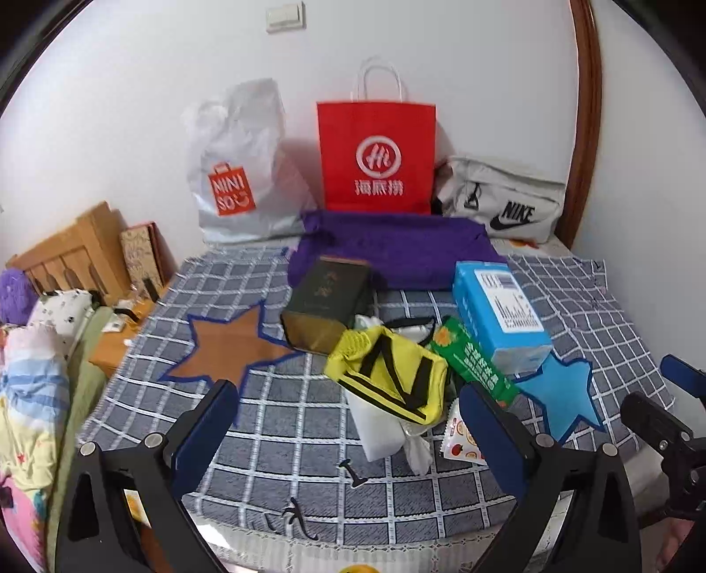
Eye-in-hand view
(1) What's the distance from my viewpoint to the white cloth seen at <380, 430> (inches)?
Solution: It's roughly 8.0 in from the lens.
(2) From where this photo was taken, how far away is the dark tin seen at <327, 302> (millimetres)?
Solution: Its depth is about 296 mm.
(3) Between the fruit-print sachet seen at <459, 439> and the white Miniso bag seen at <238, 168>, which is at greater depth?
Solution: Probably the white Miniso bag.
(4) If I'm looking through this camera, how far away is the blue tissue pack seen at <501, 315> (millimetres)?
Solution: 279 mm, roughly.
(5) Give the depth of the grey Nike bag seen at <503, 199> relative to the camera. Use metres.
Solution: I'd say 0.484 m.
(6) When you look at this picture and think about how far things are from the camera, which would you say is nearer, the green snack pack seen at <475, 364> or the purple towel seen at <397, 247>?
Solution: That would be the green snack pack.
